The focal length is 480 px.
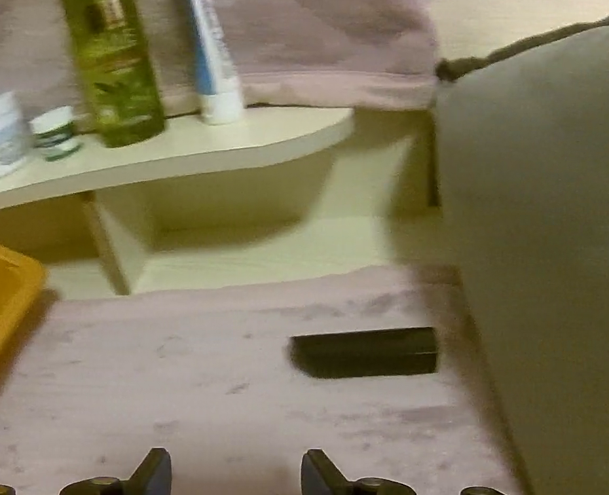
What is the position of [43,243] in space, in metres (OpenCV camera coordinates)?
(-0.239, -0.012, 0.410)

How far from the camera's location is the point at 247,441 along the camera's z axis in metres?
0.217

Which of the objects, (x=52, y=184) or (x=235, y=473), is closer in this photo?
(x=235, y=473)

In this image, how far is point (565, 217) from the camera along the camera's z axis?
0.169 m

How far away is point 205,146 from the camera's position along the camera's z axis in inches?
11.09

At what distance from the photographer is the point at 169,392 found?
9.75 inches

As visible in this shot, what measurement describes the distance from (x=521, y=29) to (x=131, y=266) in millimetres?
352

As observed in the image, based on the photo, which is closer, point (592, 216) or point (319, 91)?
point (592, 216)

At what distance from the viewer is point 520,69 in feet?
0.719

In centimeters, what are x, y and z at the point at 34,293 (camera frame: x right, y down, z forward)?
(-17.5, 2.4, 28.6)

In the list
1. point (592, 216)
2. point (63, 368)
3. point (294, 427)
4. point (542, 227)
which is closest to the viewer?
point (592, 216)

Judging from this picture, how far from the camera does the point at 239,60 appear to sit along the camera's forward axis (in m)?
0.321

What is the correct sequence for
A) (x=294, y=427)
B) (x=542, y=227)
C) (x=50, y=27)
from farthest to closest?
(x=50, y=27) → (x=294, y=427) → (x=542, y=227)

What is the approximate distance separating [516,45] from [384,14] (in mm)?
91

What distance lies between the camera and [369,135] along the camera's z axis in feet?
1.186

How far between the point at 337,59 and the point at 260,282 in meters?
0.163

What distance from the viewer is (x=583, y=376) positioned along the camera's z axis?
15.2 cm

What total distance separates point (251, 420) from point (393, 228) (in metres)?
0.203

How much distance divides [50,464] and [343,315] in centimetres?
18.4

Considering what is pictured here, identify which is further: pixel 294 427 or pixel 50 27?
pixel 50 27

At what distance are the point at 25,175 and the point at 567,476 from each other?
0.362m

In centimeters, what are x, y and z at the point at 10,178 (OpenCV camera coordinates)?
(-21.1, -6.0, 31.2)

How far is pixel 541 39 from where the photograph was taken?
227mm
